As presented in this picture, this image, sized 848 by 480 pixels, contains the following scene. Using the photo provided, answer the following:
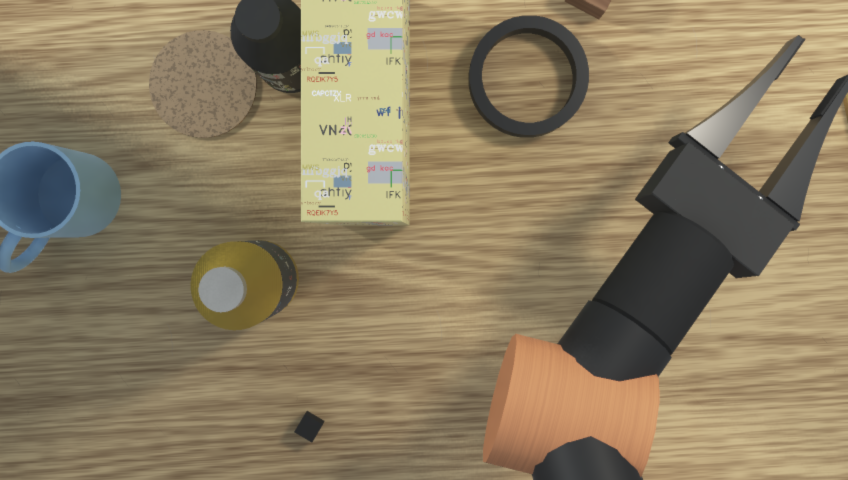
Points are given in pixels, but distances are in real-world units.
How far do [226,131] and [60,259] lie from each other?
0.174 m

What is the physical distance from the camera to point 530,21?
2.804 ft

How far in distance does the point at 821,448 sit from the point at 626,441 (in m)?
0.303

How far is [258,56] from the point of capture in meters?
0.741

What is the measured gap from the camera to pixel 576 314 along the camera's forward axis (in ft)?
2.889

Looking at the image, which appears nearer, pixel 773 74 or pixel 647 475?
pixel 773 74

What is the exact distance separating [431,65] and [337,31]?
29.6 cm

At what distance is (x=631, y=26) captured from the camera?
0.879 meters

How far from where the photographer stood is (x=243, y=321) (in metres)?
0.751

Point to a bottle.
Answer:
(270, 41)

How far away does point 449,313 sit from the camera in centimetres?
88.0

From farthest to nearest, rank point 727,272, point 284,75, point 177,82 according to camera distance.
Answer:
point 177,82 → point 284,75 → point 727,272

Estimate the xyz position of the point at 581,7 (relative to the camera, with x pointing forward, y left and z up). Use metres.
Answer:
(0.869, -0.128, 0.190)

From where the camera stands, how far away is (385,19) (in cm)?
58.9

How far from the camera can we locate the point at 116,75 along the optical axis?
0.879 metres

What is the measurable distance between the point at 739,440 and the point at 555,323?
18.0cm

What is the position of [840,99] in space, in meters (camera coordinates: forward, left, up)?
(0.737, -0.288, 0.097)

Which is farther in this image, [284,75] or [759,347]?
[759,347]
